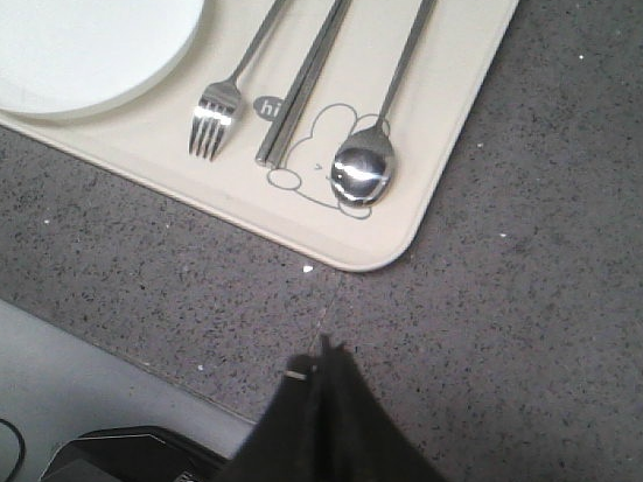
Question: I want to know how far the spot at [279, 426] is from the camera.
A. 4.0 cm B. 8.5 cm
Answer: B

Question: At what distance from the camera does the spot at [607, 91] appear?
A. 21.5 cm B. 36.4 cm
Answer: B

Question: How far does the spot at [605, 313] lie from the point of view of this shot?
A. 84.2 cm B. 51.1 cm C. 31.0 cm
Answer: C

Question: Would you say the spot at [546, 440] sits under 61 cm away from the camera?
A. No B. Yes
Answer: B

